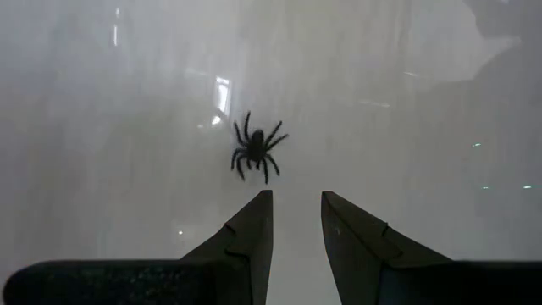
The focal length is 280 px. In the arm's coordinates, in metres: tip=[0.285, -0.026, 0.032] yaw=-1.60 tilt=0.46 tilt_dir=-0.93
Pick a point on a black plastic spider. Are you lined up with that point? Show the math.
Black plastic spider: at (255, 148)
Going straight down, the gripper lands at: (265, 186)
Offset right in the picture: about -0.007 m
Offset up in the picture: about 0.021 m
Picture right, in the arm's axes = (cos(yaw), sin(yaw)) = (cos(-1.60), sin(-1.60)) = (-0.029, -1.000)
Picture up, in the arm's axes = (-sin(yaw), cos(yaw)) = (1.000, -0.029)
Move = offset right * picture right + offset up * picture up = -0.007 * (-0.029, -1.000) + 0.021 * (1.000, -0.029) = (0.021, 0.006) m
New position = tip + move = (0.285, -0.026) + (0.021, 0.006) = (0.306, -0.020) m
Length of the move = sqrt(0.021^2 + 0.006^2) = 0.022 m
Lined up (within 0.02 m)? 0.022 >= 0.02, so no
